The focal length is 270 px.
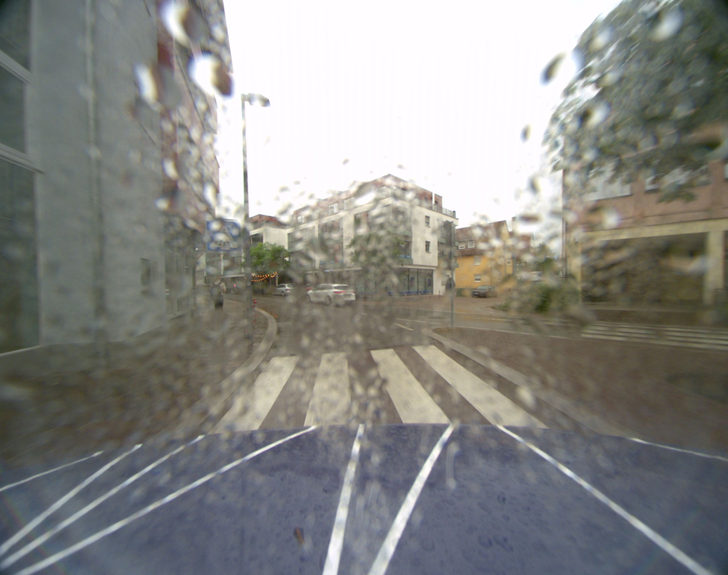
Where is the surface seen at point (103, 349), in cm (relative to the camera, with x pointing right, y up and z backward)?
(-450, -107, -460)

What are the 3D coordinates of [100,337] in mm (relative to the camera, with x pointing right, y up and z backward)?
(-4532, -865, -4574)

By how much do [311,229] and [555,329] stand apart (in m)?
30.9

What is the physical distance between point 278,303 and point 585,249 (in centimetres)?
1986

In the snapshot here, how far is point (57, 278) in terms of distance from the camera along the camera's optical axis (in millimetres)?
4474

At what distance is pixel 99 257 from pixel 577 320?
14.4m

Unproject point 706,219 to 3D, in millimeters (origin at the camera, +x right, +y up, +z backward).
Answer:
(12660, 2519, -9976)

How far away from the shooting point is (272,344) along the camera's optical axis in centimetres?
718

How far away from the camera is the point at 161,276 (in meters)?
6.84

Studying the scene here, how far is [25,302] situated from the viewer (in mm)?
4410

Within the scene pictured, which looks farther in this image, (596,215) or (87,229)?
(596,215)

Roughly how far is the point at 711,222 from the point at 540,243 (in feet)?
140

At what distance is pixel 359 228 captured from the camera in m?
36.0

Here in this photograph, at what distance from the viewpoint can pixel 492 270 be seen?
4091 centimetres

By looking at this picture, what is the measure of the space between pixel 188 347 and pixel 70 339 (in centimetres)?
257

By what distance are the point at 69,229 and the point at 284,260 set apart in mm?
32622

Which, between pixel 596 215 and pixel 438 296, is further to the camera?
pixel 438 296

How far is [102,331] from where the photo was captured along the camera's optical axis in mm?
4587

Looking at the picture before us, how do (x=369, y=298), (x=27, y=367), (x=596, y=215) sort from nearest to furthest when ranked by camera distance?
1. (x=27, y=367)
2. (x=596, y=215)
3. (x=369, y=298)

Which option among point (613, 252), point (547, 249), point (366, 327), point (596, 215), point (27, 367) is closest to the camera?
point (27, 367)

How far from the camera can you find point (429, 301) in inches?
954

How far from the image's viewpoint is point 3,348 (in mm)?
4431

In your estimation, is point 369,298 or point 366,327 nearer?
point 366,327
